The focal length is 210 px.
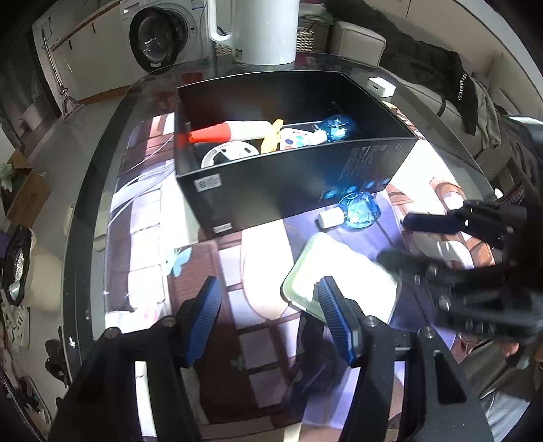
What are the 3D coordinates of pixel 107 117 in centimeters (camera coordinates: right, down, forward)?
(-116.3, -77.6, 99.6)

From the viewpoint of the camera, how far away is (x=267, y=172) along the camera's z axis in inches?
4.36

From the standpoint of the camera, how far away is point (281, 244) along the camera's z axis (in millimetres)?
156

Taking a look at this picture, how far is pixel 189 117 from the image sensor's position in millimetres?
169

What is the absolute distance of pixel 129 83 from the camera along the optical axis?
1058 mm

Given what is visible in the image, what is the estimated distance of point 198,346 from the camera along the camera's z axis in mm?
71

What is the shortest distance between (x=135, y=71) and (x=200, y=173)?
1.529m

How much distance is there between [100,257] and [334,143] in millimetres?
207

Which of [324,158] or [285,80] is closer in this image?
[324,158]

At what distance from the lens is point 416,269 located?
0.492 feet

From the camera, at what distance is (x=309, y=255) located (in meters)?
0.139

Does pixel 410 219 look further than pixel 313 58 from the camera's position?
No

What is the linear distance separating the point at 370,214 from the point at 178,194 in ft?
0.545

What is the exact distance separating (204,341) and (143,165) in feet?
0.635

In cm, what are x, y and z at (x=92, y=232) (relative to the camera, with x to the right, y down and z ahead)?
(-17.8, 0.6, 15.2)

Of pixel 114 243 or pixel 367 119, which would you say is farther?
pixel 367 119

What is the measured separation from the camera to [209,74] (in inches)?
12.36

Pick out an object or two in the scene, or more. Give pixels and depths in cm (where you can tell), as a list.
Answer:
- washing machine (159, 37)
- black open box (299, 169): 11.7 cm
- blue bottle (337, 127): 18.2 cm
- white kettle (261, 30)
- white cap (331, 218): 15.5 cm
- red-capped white bottle (230, 131): 17.1 cm
